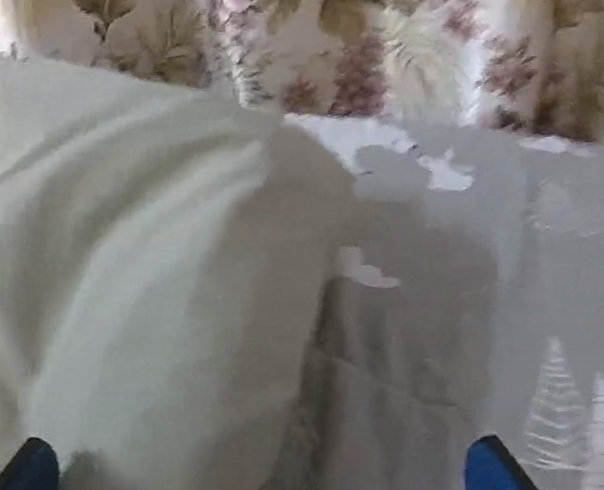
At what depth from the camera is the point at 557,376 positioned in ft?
0.863

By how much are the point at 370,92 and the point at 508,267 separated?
0.312m

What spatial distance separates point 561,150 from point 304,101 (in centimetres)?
27.6

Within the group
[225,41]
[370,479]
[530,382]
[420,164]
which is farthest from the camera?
[225,41]

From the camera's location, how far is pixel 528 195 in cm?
39.4

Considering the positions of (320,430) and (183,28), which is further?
(183,28)

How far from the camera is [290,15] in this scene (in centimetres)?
48.2

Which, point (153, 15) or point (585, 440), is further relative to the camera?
point (153, 15)

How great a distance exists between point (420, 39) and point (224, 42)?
201mm

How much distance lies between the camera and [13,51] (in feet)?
1.496

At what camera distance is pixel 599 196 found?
0.399 metres

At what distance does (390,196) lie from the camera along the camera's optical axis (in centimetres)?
39.1

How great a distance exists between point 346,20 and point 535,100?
211 mm

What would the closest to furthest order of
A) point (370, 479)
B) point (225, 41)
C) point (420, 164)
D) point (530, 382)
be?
point (370, 479), point (530, 382), point (420, 164), point (225, 41)

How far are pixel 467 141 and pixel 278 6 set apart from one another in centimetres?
22.3

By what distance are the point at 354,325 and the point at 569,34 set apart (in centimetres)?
37.5

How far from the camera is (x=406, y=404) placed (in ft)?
0.827

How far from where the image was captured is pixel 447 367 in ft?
0.884

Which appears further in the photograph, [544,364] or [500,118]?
[500,118]

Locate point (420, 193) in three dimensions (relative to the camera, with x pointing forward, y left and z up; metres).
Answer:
(0.394, -0.093, 0.041)

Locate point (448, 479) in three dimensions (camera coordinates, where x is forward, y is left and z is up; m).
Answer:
(0.219, -0.071, -0.109)

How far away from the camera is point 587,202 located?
39.1 centimetres

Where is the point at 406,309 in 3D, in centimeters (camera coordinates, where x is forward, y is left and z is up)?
(30.3, -6.3, -3.8)
